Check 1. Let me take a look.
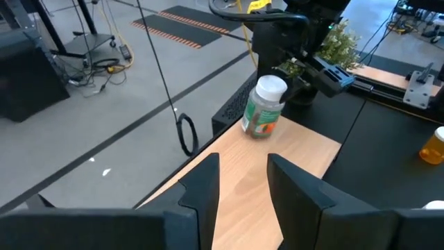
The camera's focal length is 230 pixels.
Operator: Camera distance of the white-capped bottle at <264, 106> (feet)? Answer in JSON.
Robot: {"value_ft": 1.2}
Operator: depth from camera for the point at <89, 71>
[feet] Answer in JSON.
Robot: {"value_ft": 7.7}
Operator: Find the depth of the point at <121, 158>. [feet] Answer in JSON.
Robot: {"value_ft": 5.0}
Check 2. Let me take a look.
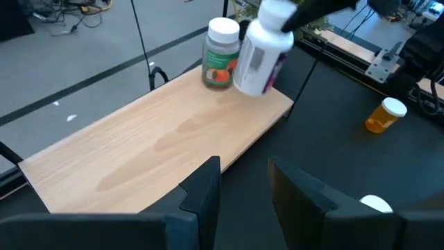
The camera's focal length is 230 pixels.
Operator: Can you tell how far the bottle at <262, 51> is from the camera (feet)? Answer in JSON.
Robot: {"value_ft": 1.0}
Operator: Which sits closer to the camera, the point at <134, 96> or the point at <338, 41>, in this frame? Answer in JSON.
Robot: {"value": "point at <338, 41>"}
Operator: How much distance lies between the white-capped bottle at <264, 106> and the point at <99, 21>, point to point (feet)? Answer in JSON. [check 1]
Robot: {"value_ft": 12.0}
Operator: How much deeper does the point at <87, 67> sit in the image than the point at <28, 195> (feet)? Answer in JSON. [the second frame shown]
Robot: {"value_ft": 4.5}
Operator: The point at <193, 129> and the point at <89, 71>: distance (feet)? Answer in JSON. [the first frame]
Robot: {"value_ft": 5.1}
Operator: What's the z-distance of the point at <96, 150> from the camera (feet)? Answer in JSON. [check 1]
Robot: {"value_ft": 5.2}
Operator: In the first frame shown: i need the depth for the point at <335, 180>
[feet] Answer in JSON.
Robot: {"value_ft": 1.4}
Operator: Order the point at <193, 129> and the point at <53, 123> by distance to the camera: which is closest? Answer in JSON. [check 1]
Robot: {"value": "point at <193, 129>"}
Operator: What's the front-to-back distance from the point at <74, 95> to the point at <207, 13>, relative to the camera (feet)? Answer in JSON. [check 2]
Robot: {"value_ft": 3.0}
